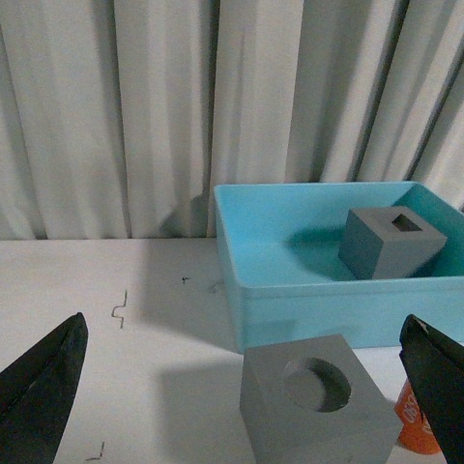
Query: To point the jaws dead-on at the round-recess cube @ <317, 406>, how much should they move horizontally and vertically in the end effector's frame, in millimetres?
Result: You'd go 80 mm to the right and 187 mm down.
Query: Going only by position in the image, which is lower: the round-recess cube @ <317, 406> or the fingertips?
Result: The round-recess cube @ <317, 406> is lower in the image.
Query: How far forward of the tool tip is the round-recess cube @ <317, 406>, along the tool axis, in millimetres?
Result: About 111 mm along the axis.
